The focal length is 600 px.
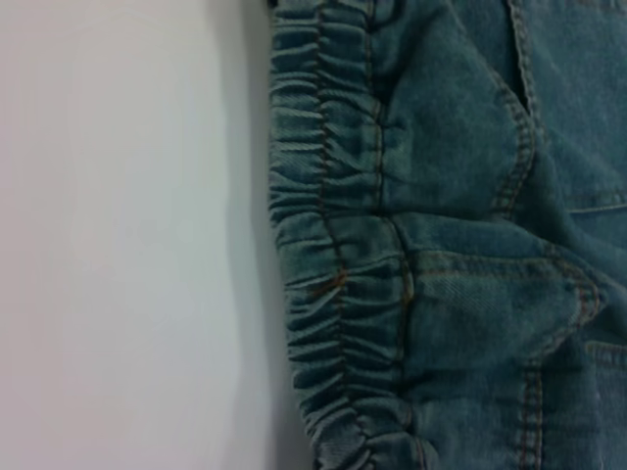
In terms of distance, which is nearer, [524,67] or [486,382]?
[486,382]

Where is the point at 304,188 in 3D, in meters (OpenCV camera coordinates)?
(-0.001, -0.017, 0.207)

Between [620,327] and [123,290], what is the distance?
207 millimetres

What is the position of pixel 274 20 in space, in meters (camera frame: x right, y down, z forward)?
(-0.011, -0.076, 0.208)

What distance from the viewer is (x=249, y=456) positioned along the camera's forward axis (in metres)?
0.185

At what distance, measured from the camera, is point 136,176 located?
0.183 metres

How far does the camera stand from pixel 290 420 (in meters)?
0.194

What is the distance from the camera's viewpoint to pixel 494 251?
0.235 metres

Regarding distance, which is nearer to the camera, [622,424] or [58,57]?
[58,57]

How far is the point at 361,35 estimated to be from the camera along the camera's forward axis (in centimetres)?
22.3

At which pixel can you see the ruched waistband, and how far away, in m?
(338, 284), 0.202 m

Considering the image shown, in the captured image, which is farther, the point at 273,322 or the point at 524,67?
the point at 524,67

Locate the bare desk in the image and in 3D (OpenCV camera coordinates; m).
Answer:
[119,236], at (-0.056, 0.000, 0.177)

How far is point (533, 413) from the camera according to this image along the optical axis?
0.747 feet

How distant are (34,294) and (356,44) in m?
0.140

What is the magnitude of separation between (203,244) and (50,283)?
0.046 m

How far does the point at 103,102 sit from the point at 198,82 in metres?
0.032

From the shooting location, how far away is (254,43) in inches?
8.33

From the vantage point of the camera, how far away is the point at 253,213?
0.658 feet
